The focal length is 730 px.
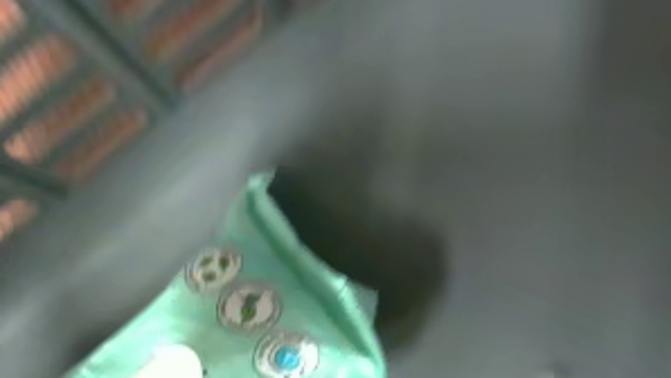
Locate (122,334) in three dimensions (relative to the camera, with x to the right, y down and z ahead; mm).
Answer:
(-51, 35, 169)

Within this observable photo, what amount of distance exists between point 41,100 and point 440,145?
0.108 metres

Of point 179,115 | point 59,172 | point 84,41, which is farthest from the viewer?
point 179,115

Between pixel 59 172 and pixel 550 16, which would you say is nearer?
pixel 59 172

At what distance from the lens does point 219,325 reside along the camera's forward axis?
168 millimetres

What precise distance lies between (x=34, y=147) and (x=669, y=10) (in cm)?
16.3

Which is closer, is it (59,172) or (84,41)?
(84,41)

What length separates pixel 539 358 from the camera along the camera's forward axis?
0.201 meters

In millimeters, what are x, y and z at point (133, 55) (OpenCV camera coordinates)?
(-42, -28, 150)

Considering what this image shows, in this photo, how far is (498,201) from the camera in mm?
204

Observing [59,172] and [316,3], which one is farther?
[316,3]

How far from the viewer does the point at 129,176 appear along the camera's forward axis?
0.658 ft

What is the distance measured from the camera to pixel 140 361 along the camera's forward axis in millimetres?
166

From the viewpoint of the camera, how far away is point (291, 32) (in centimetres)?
20.2

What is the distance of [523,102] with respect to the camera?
206mm

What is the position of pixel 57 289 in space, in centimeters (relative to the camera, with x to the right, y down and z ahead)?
(-8.1, 2.9, 20.2)

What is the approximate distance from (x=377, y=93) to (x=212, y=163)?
0.160ft

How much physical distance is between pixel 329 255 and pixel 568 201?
2.48 inches

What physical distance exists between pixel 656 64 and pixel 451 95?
0.051 m

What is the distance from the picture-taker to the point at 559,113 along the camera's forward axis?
206 mm

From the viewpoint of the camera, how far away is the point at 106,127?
171 mm

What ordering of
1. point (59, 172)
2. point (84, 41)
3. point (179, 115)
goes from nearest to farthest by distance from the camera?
1. point (84, 41)
2. point (59, 172)
3. point (179, 115)

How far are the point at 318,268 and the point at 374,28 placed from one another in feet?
0.241
